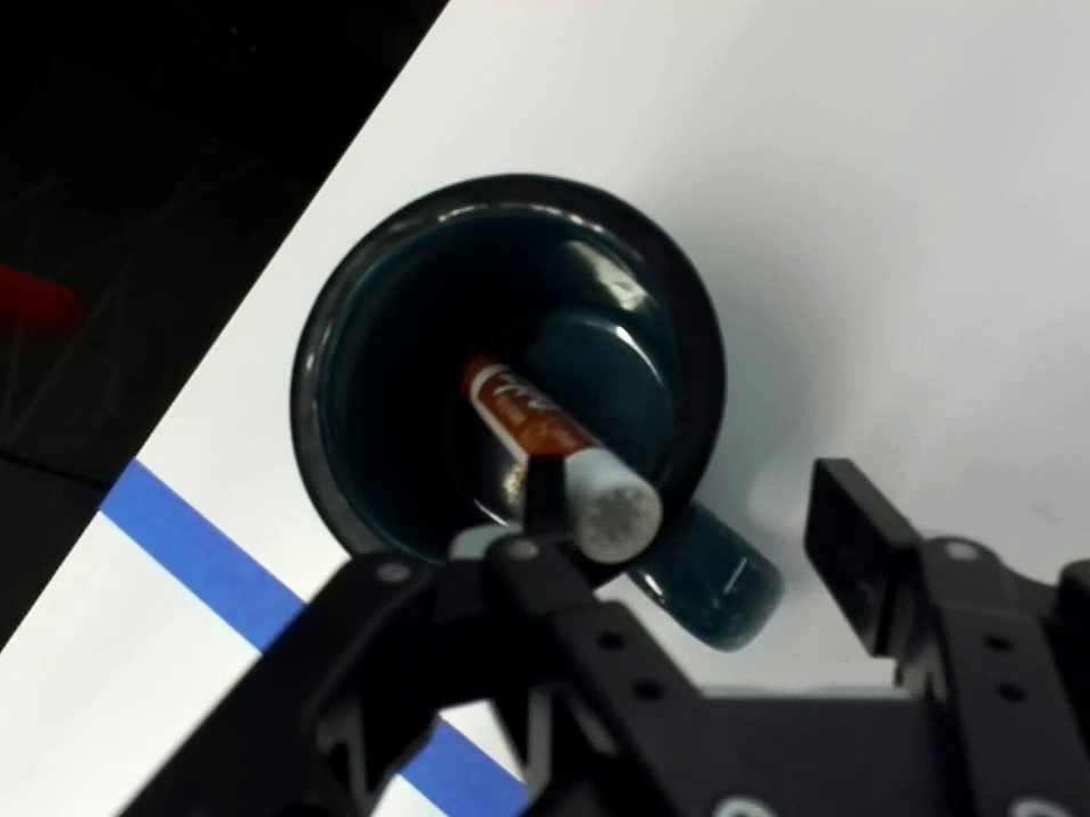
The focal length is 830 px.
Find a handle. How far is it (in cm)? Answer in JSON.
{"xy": [717, 583], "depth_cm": 18.7}
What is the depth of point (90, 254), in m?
1.310
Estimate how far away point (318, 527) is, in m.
0.294
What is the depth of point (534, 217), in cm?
19.7
